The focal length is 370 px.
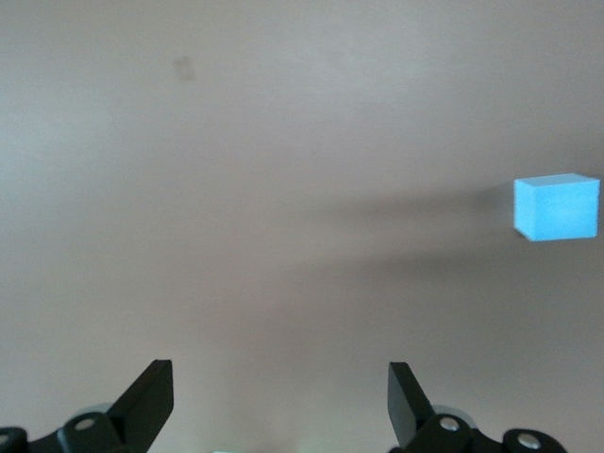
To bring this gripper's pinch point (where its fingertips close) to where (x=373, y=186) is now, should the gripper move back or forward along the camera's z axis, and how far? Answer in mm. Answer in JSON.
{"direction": "forward", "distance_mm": 301}

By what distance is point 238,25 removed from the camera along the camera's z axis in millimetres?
444

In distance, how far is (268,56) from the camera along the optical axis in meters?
0.447

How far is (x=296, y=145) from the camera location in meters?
0.471

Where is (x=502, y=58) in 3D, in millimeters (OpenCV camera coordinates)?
(215, -187, 395)

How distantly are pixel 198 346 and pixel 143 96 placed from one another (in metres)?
0.393

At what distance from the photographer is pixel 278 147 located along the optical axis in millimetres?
477

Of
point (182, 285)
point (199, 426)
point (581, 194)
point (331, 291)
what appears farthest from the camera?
point (199, 426)

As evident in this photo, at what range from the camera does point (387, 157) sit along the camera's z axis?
1.478ft

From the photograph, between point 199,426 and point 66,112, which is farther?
point 199,426

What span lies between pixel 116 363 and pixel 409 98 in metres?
0.652

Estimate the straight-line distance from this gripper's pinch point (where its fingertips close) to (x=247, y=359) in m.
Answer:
0.456

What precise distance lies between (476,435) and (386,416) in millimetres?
515

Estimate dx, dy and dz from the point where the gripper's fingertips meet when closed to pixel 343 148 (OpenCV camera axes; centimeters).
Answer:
(5.9, -16.5, 29.5)

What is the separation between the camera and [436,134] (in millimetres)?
431

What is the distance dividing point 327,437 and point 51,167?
617 mm

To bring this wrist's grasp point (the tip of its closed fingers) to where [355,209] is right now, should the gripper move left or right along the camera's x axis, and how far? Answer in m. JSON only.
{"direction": "right", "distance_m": 0.076}

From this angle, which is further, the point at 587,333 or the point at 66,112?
the point at 66,112

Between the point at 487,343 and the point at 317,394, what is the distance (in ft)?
0.872

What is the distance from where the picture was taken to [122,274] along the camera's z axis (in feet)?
1.949

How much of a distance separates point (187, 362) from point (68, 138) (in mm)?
402

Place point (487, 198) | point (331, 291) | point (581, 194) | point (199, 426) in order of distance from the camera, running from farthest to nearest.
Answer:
point (199, 426), point (331, 291), point (487, 198), point (581, 194)

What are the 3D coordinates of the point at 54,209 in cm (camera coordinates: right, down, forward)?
(-40.5, -3.5, 58.6)

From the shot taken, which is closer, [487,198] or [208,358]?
[487,198]

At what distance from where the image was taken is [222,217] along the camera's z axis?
525 millimetres

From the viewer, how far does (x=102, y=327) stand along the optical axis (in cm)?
63.9

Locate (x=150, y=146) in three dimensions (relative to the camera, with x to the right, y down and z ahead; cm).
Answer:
(-21.9, -11.9, 51.7)
